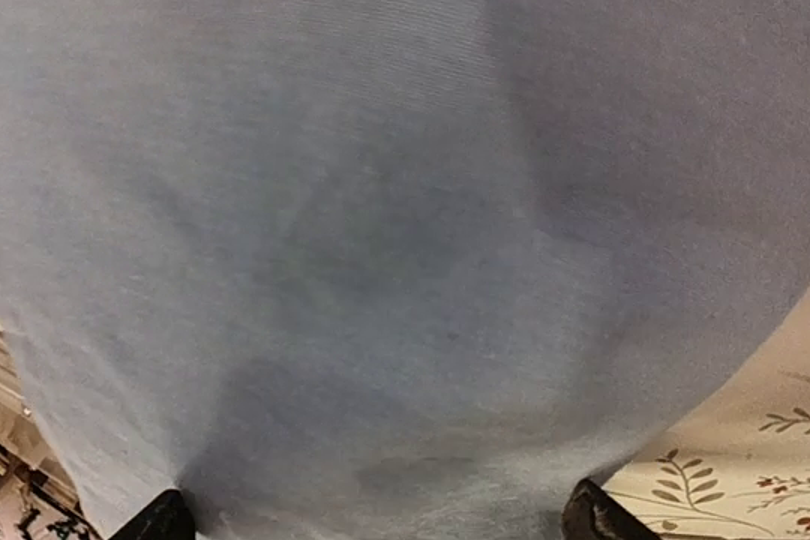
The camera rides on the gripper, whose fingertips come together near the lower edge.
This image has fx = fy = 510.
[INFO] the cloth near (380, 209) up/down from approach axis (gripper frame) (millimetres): up 64
